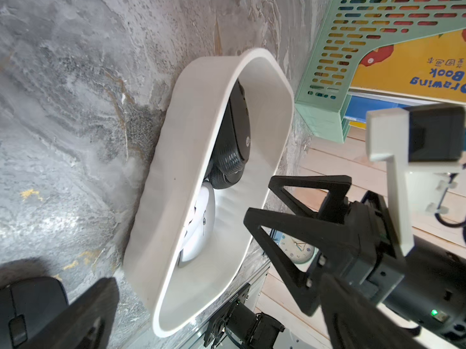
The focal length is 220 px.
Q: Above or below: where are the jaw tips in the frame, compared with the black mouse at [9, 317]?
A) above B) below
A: A
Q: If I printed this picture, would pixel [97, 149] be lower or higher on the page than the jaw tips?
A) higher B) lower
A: A
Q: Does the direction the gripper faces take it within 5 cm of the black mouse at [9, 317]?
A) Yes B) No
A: B
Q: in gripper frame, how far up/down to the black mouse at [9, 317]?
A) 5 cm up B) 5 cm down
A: B
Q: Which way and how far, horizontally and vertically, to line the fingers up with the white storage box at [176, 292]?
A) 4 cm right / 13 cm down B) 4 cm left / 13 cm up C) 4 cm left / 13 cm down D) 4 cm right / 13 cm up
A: C
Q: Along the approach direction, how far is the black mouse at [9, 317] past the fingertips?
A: 1 cm
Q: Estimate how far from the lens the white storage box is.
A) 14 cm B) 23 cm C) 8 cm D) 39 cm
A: B
